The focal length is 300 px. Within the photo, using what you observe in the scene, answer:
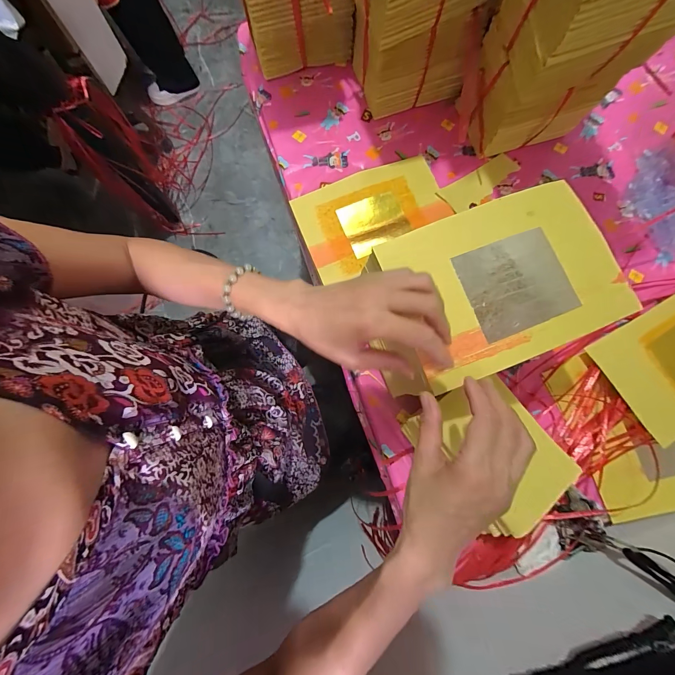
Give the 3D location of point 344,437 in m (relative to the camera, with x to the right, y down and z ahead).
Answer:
(0.025, 0.352, 1.069)

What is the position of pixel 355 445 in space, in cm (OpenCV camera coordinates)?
(6.0, 36.2, 101.5)

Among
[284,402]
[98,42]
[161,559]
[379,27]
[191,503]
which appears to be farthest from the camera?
[98,42]

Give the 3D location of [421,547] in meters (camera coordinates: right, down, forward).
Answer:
(0.064, 0.160, 0.231)

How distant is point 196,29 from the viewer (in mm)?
1456

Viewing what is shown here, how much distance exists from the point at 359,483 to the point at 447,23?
1.060m

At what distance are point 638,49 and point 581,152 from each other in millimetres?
179

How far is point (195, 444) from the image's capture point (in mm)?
288

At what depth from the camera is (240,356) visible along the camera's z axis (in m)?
0.522

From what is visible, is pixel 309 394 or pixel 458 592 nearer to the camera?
pixel 458 592

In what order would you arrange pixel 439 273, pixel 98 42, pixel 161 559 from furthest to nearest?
pixel 98 42
pixel 439 273
pixel 161 559

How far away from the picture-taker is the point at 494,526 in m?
0.354

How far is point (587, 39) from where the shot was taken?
31.7 centimetres

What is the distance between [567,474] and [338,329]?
0.331m

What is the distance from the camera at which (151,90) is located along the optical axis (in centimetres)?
134.7

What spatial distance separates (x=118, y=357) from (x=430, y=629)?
0.446m

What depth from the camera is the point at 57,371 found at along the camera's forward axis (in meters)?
0.195

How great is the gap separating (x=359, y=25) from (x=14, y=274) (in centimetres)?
59.9

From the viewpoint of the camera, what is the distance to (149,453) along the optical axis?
23.2cm

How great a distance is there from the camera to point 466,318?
295 mm

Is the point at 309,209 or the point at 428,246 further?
the point at 309,209

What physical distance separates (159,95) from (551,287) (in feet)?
5.879
